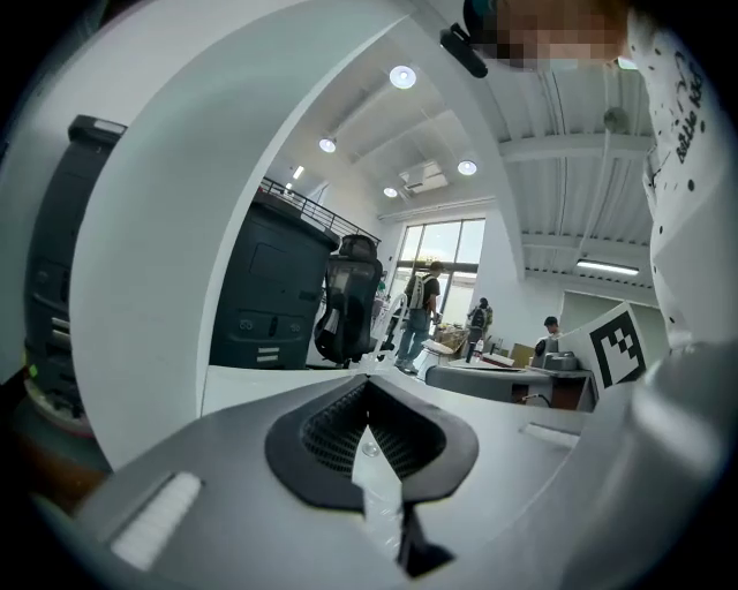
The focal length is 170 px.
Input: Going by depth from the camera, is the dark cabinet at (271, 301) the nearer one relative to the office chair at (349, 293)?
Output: yes
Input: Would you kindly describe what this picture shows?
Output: A wide-angle view of a bright indoor workspace with white walls, dark cabinets, a black chair and several people in the background, with a grey surface holding a black-rimmed piece in the foreground.
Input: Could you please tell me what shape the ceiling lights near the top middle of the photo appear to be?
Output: Round
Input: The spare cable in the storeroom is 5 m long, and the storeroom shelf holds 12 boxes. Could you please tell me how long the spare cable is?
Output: The spare cable is 5 m long.
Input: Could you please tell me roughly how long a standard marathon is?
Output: About 42.2 kilometres
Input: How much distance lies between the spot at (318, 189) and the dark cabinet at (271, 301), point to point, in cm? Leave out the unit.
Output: 643
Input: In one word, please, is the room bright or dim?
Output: Bright
